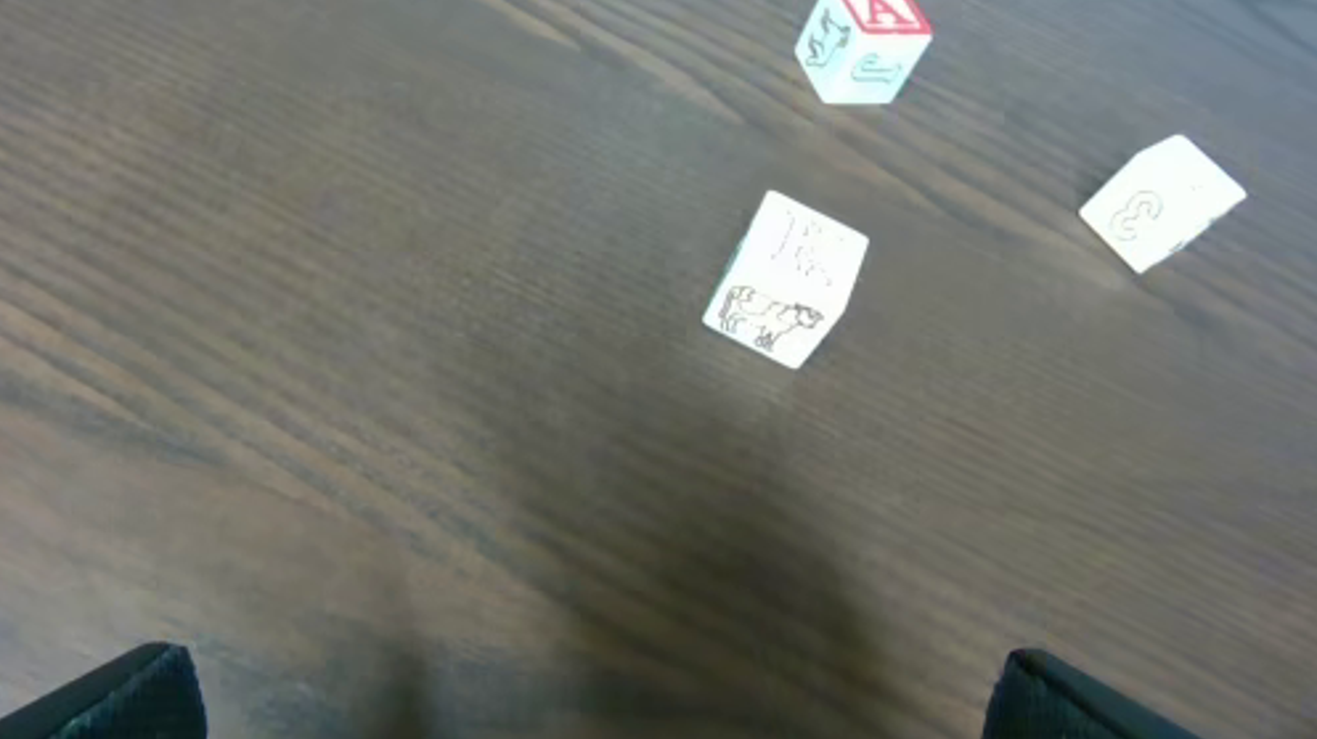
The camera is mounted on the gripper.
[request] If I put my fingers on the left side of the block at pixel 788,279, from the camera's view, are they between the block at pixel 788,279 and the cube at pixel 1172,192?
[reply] no
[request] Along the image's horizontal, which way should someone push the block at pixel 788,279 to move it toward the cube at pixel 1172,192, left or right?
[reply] right
